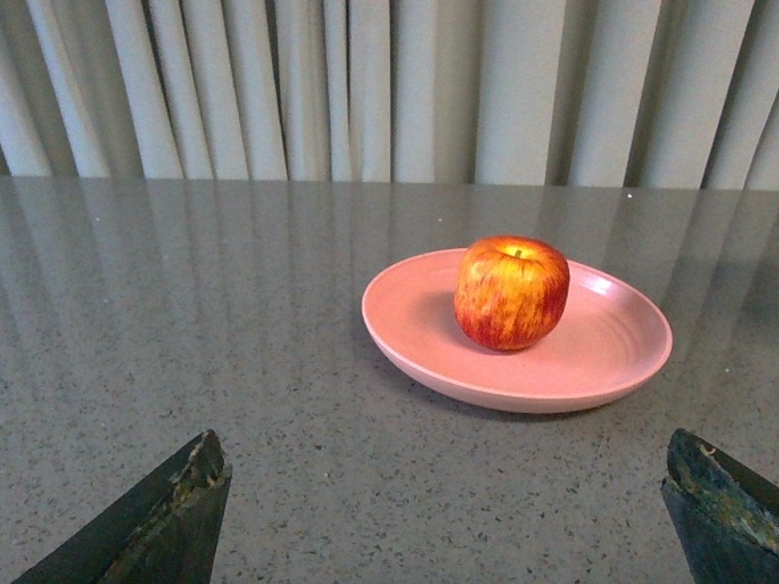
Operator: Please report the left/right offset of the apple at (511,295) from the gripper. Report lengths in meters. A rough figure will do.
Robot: Right by 0.06 m
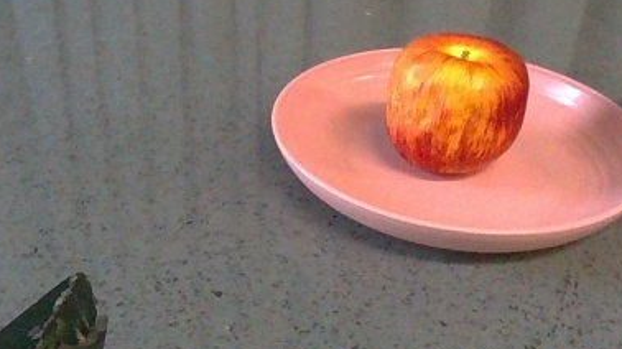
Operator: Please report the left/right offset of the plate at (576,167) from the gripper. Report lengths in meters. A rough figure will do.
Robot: Right by 0.14 m
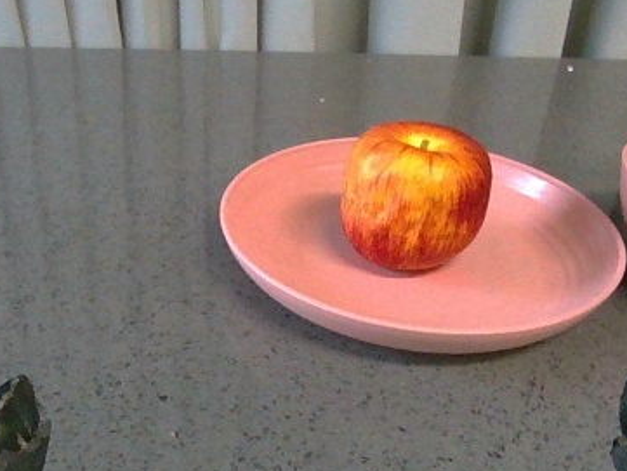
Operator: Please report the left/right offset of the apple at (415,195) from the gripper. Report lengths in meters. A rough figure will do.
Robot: Right by 0.06 m
